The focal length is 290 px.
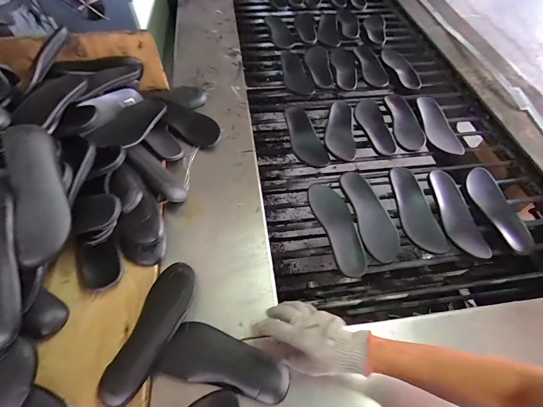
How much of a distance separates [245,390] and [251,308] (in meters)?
0.138

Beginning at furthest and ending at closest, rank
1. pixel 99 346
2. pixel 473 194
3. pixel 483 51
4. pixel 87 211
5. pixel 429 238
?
1. pixel 483 51
2. pixel 473 194
3. pixel 429 238
4. pixel 87 211
5. pixel 99 346

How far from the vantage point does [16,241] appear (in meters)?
0.470

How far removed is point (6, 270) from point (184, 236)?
11.72 inches

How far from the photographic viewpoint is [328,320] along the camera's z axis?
455 mm

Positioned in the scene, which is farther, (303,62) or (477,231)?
(303,62)

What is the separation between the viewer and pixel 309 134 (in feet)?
2.721

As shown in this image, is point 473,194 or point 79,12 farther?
point 79,12

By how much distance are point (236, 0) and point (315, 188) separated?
1081 mm

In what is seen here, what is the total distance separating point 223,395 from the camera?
1.584 feet

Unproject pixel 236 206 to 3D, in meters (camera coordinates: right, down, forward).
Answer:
(-0.085, 0.007, 0.693)

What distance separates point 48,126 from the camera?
56.1 cm

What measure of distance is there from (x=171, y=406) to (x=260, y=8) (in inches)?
55.46

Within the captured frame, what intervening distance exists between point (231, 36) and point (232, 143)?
0.545m

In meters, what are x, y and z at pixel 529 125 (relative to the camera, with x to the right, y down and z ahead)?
(0.765, -0.230, 0.848)

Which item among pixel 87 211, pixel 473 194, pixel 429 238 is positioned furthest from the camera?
pixel 473 194

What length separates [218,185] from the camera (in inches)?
28.53

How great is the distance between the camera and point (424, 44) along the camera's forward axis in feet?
3.574

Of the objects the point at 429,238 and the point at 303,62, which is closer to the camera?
the point at 429,238

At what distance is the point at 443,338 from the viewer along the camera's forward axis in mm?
546

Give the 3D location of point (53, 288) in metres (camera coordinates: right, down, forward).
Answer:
(-0.440, 0.172, 0.576)

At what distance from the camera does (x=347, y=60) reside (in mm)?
1070

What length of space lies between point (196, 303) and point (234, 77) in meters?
0.740
